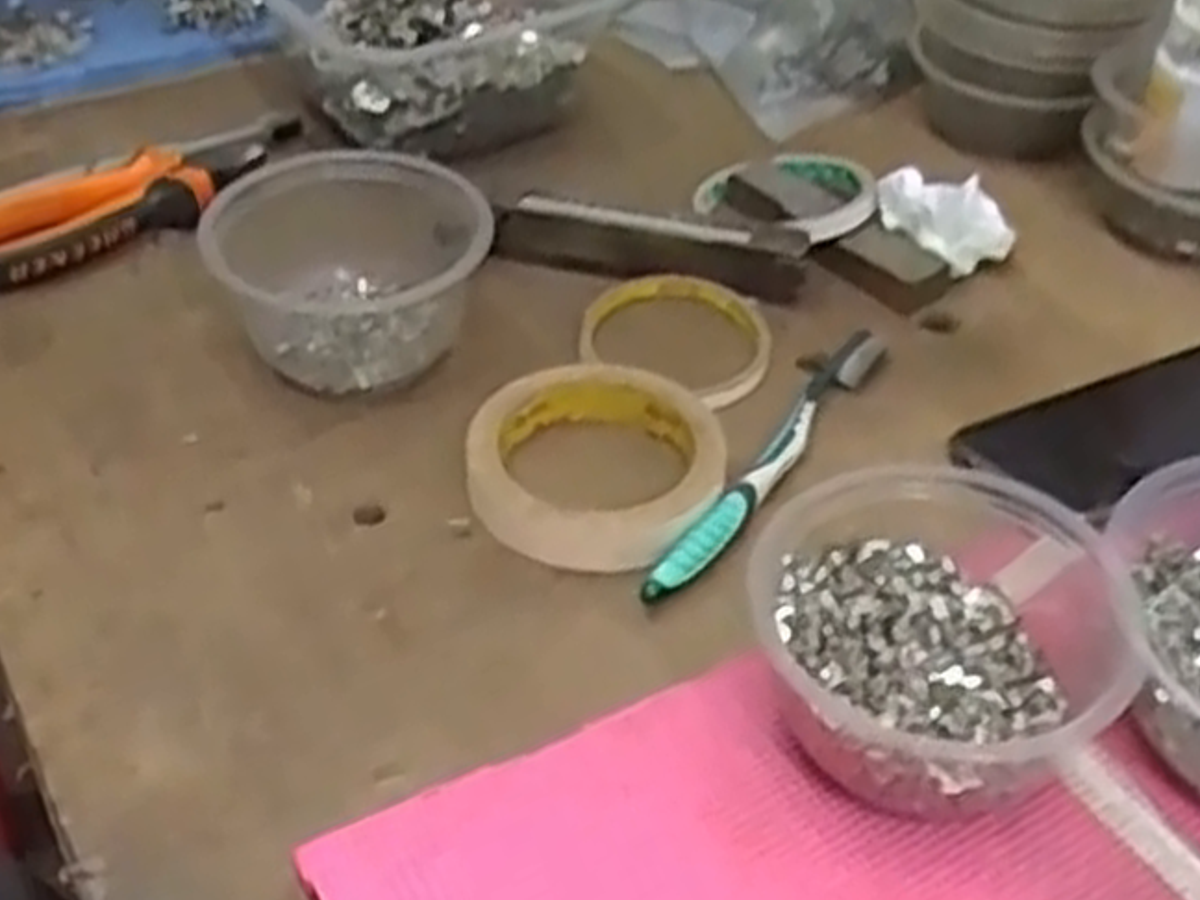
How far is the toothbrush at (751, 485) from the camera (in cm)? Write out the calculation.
Edge pixels: (875, 335), (651, 602)
True size across the line of sight: about 13.8 cm
Size in pixels = sqrt((875 - 651)^2 + (602 - 335)^2) = 349 px
Focal length: about 1460 px
Depth = focal length * true size / size in pixels = 1460 * 13.8 / 349 = 57.7 cm
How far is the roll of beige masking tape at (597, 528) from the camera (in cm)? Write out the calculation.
Edge pixels: (465, 467), (726, 467)
True size across the line of sight: about 10.2 cm
Size in pixels = 726 - 465 = 261 px
Depth = focal length * true size / size in pixels = 1460 * 10.2 / 261 = 57.1 cm
